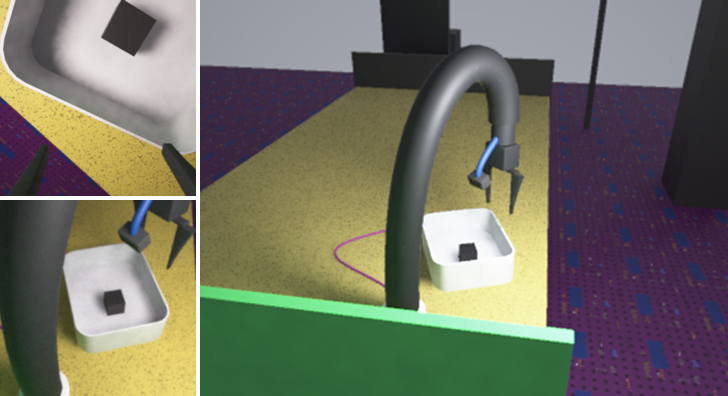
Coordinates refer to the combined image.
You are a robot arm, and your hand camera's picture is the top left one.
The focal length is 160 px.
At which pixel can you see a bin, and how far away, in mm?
(117, 80), 222 mm

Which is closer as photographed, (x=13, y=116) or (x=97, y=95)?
(x=97, y=95)

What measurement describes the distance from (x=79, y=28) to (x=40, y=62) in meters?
0.068

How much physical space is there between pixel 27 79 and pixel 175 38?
0.181 meters

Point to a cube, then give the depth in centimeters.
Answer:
(128, 27), 16.2 centimeters

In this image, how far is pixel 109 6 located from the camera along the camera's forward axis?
190mm

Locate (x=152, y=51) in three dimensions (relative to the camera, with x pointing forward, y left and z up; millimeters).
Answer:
(209, -69, 59)

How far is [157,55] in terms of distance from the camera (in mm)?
211

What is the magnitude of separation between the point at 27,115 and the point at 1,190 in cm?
124.6

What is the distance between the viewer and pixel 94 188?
1136 mm

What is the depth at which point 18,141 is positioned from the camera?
38.88 inches

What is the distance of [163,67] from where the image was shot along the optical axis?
217 mm

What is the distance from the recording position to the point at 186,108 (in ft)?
0.752

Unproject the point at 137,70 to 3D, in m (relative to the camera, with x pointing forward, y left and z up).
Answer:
(0.218, -0.052, 0.036)

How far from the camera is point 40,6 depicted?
17.9cm

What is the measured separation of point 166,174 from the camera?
288 millimetres

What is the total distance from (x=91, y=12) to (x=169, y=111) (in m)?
0.171
